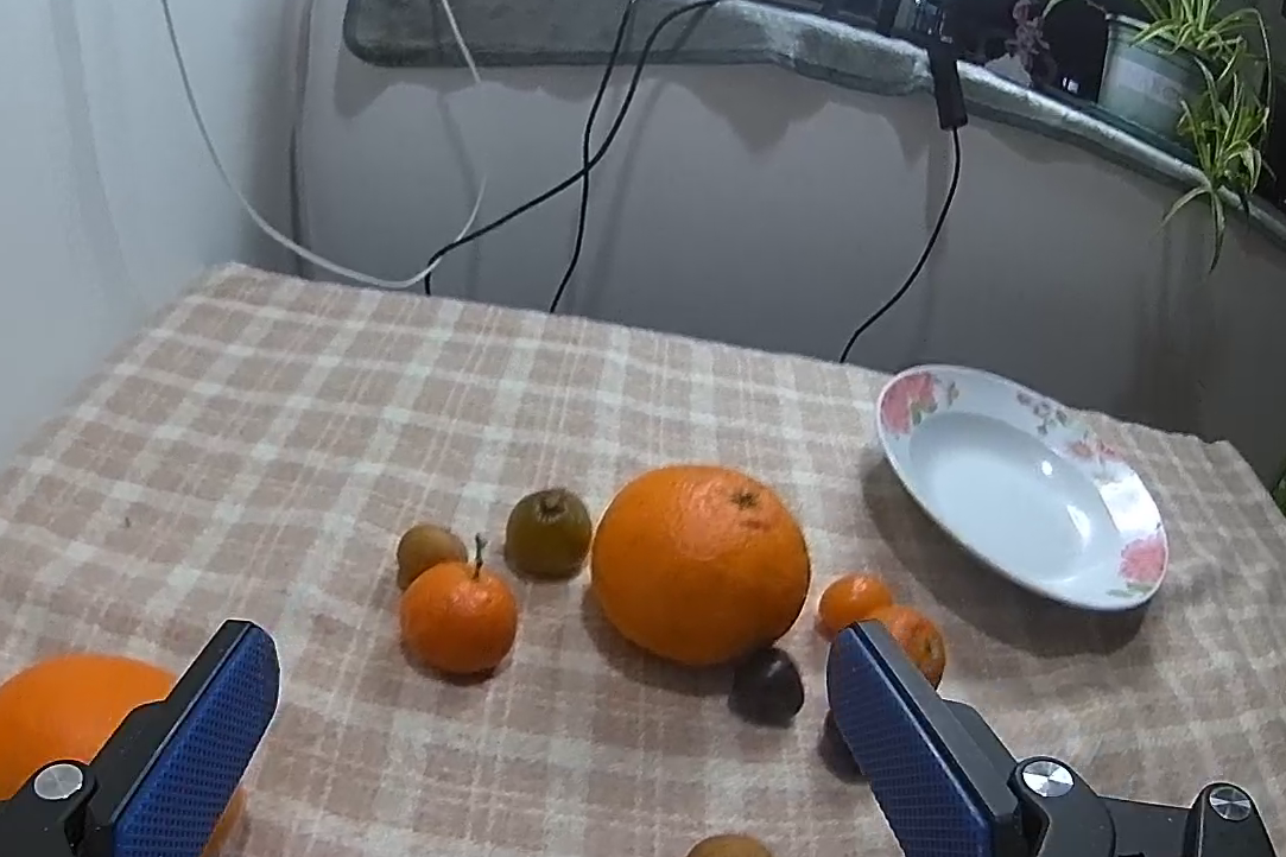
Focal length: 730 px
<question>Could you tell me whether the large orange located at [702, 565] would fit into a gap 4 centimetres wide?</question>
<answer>no</answer>
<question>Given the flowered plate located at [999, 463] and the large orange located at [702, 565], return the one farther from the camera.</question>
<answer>My answer is the flowered plate.</answer>
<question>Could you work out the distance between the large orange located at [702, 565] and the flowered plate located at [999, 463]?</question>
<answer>Somewhere around 246 millimetres.</answer>
